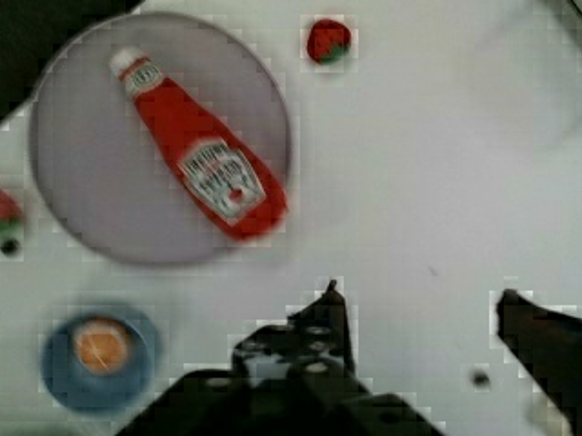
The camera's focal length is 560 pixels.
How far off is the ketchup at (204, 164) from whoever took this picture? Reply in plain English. As far as I can tell, the ketchup at (204, 164) is 49.4 cm from the camera.
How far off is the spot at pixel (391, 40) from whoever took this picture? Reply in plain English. As far as I can tell, the spot at pixel (391, 40) is 54.1 cm from the camera.
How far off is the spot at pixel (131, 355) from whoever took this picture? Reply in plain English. As far as I can tell, the spot at pixel (131, 355) is 54.5 cm from the camera.
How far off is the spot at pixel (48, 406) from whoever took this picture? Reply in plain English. As far as I can tell, the spot at pixel (48, 406) is 55.6 cm from the camera.
